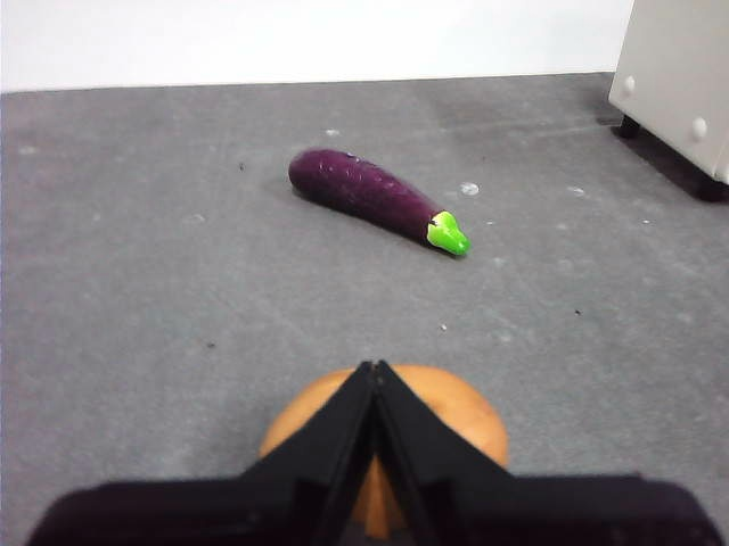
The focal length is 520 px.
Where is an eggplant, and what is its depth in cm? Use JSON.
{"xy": [335, 179], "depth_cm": 39.8}
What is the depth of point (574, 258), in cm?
36.5
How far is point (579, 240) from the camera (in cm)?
38.4
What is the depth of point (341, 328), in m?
0.304
